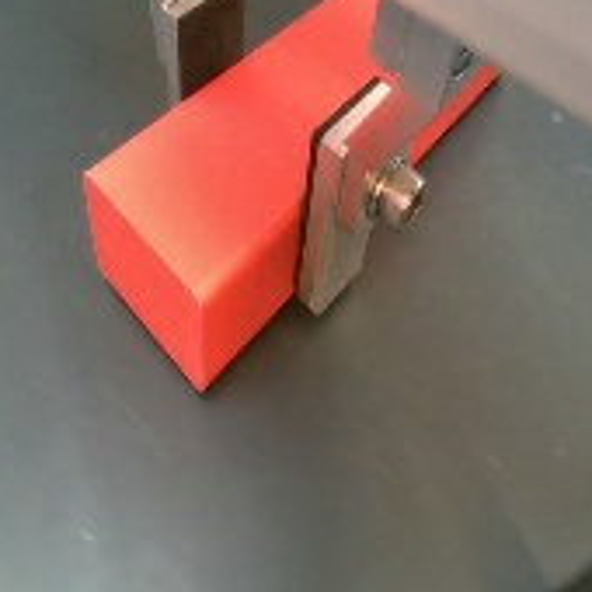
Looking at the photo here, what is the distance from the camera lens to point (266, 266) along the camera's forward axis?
119 mm

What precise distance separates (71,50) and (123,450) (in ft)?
0.414

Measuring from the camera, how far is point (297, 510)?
117mm

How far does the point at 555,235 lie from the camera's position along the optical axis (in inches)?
6.67

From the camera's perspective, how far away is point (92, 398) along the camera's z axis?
12.4cm

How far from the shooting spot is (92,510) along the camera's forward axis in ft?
0.364

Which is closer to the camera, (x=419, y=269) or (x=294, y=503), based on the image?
(x=294, y=503)

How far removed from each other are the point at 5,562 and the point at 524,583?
4.18 inches

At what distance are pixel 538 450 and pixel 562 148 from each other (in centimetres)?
9.1

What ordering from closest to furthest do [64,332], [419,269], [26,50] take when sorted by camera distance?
[64,332], [419,269], [26,50]

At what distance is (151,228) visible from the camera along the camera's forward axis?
0.366ft

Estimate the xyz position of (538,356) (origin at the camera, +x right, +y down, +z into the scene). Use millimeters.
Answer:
(61, 12, 146)

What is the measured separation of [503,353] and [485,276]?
2.0cm

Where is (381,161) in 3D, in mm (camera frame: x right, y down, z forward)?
(16, -20, 111)

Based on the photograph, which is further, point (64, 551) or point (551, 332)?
point (551, 332)

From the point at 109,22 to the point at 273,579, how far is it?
167 millimetres

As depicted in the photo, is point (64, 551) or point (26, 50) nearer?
point (64, 551)

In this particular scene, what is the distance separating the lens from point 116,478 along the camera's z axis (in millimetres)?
115

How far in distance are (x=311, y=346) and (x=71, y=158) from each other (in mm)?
88

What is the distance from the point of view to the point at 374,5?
0.541 ft

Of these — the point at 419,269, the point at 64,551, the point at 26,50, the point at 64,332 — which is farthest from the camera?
the point at 26,50

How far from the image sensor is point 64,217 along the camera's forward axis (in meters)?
0.151

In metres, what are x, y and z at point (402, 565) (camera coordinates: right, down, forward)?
(0.022, 0.042, 0.114)
